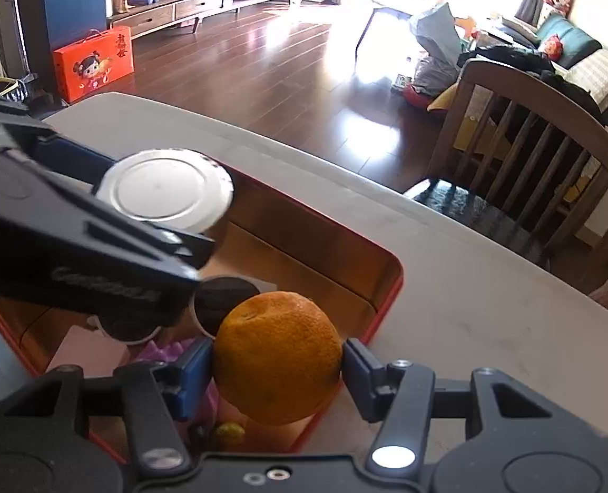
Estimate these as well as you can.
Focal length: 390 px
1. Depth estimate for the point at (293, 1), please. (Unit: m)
3.62 meters
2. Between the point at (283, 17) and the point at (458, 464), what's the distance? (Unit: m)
3.92 meters
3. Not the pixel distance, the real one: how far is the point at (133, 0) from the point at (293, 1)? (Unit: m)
2.14 meters
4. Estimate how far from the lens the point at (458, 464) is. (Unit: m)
0.05 meters
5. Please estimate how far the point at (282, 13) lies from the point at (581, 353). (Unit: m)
3.94 meters
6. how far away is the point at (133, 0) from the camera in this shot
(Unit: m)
2.02 meters
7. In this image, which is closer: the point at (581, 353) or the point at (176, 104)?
The point at (581, 353)
